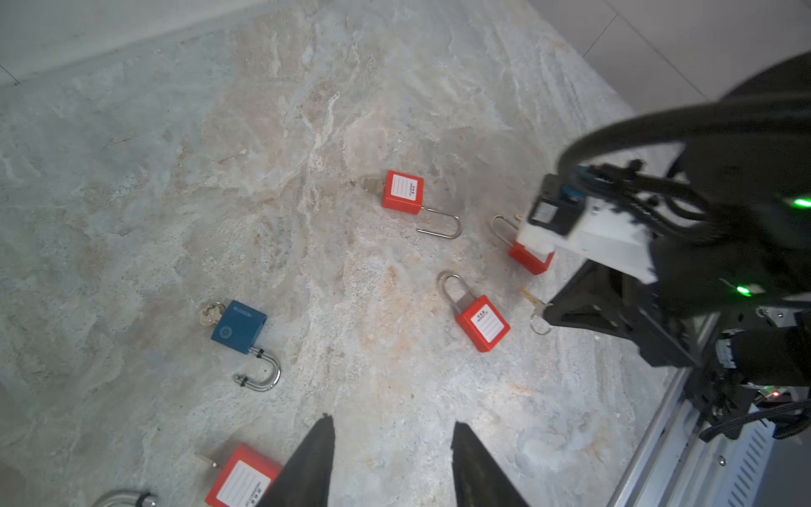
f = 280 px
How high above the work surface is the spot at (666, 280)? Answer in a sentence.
Relative to the work surface, the height of the spot at (666, 280) is 15.9 centimetres.
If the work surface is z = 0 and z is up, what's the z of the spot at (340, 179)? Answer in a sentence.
Relative to the work surface, the height of the spot at (340, 179) is 0.0 centimetres.
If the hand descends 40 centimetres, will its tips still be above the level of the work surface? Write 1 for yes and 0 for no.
0
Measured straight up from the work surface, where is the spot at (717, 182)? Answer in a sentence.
The spot at (717, 182) is 22.4 centimetres above the work surface.
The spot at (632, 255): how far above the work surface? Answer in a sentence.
The spot at (632, 255) is 15.1 centimetres above the work surface.
